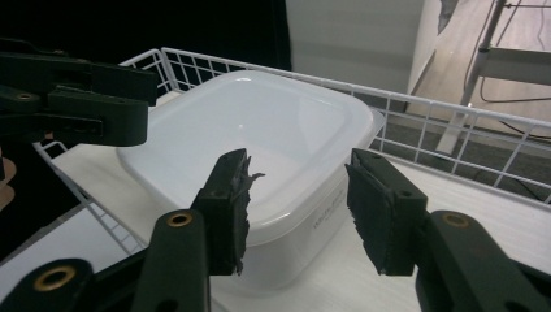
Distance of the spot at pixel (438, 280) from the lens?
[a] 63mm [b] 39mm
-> [a]
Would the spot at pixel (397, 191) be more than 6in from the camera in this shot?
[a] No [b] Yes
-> [a]
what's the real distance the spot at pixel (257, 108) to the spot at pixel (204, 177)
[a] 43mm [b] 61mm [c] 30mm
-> [b]
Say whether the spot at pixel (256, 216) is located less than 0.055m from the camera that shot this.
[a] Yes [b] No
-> [b]
